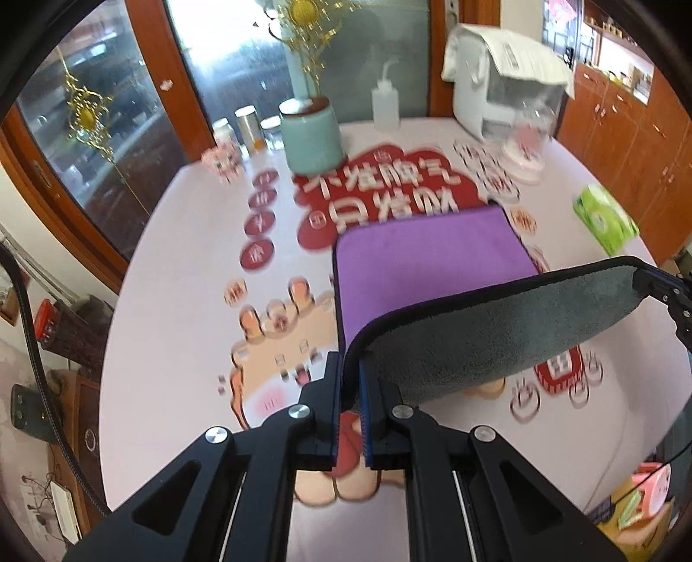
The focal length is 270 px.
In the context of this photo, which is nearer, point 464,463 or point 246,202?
point 464,463

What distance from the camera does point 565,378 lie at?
0.23 meters

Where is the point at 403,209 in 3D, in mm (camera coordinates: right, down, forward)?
(94, -133, 399)

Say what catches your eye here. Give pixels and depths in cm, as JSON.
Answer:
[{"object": "round table", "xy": [173, 303], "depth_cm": 35.6}, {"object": "squeeze bottle", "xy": [385, 104], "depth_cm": 48.6}, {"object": "towel", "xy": [433, 255], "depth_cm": 34.2}, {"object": "teal jar", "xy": [308, 134], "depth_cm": 38.9}]

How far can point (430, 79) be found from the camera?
50.7 cm

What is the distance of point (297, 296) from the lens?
1.106 feet

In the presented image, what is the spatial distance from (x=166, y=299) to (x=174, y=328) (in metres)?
0.06

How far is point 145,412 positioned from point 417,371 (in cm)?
36.8

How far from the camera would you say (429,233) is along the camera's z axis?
1.190 feet

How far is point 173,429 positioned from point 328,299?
270mm

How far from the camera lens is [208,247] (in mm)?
405

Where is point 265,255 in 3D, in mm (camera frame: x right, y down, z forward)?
(-116, -55, 379)

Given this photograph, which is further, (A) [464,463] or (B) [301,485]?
(B) [301,485]

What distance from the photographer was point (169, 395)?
281mm

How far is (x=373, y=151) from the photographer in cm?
49.8

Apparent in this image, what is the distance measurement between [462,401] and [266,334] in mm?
239

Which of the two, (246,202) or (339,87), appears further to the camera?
(339,87)

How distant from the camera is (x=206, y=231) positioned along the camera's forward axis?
427 mm
